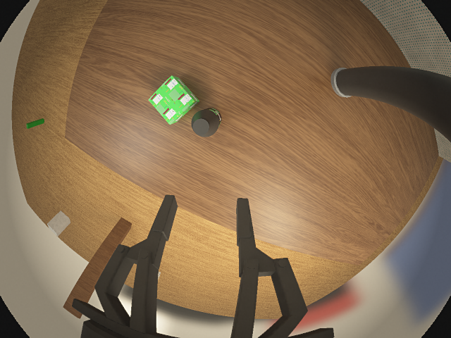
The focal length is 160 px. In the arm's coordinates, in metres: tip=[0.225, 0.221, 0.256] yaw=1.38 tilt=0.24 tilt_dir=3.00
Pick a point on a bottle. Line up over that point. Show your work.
Bottle: pixel (204, 124)
Spot straight below the gripper: (225, 125)
Error right in the picture ≈ -0.033 m
Error up in the picture ≈ 0.022 m
Picture right, in the arm's axes = (cos(yaw), sin(yaw)) = (cos(1.38), sin(1.38)) = (0.190, 0.982)
Picture up, in the arm's axes = (-sin(yaw), cos(yaw)) = (-0.982, 0.190)
Move = error right × picture right + error up × picture up = -0.033 × (0.190, 0.982) + 0.022 × (-0.982, 0.190) = (-0.028, -0.028) m
Target = tip + move = (0.225, 0.221) + (-0.028, -0.028) = (0.197, 0.193) m
Distance to move = √((-0.028)² + (-0.028)²) = 0.040 m
Lined up before moving (within 0.02 m)? 0.040 ≥ 0.02, so no
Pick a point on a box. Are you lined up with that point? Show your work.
Box: pixel (173, 99)
Spot straight below the gripper: (225, 125)
Error right in the picture ≈ -0.119 m
Error up in the picture ≈ 0.071 m
Picture right, in the arm's axes = (cos(yaw), sin(yaw)) = (cos(1.38), sin(1.38)) = (0.190, 0.982)
Picture up, in the arm's axes = (-sin(yaw), cos(yaw)) = (-0.982, 0.190)
Move = error right × picture right + error up × picture up = -0.119 × (0.190, 0.982) + 0.071 × (-0.982, 0.190) = (-0.092, -0.103) m
Target = tip + move = (0.225, 0.221) + (-0.092, -0.103) = (0.133, 0.118) m
Distance to move = √((-0.092)² + (-0.103)²) = 0.138 m
Lined up (within 0.02 m)? 0.138 ≥ 0.02, so no
